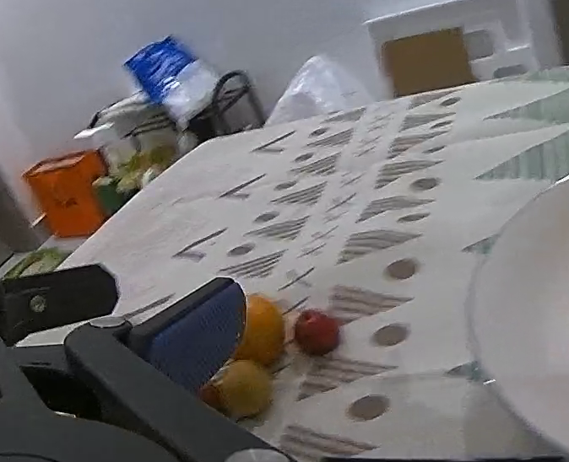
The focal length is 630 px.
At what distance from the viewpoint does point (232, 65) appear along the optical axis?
2.046 metres

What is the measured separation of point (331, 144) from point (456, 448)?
0.348m

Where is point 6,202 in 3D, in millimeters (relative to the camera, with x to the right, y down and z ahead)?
(-1297, -83, 2714)

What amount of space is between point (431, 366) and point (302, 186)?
9.44 inches

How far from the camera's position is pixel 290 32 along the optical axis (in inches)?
74.39

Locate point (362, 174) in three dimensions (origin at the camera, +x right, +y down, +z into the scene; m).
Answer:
(0.058, -0.042, 0.463)

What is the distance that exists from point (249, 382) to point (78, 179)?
2.360 meters

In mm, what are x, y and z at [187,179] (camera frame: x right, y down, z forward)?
(-95, -47, 613)

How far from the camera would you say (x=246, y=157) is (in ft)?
1.957

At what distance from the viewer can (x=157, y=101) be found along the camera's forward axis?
1990 millimetres

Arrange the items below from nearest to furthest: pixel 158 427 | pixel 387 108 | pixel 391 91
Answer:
1. pixel 158 427
2. pixel 387 108
3. pixel 391 91

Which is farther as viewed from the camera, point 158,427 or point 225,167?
point 225,167

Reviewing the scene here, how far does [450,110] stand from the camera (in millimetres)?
500

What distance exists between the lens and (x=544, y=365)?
22.4 cm

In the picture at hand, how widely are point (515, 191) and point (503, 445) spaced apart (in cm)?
18.2

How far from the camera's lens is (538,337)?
0.237 metres

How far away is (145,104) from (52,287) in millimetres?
1981

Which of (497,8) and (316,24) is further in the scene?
(316,24)

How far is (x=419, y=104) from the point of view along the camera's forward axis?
0.537 metres

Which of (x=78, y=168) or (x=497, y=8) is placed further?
(x=78, y=168)

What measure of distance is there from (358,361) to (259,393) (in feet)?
0.166

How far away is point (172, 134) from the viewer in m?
2.177

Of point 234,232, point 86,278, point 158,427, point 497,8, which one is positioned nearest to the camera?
point 158,427
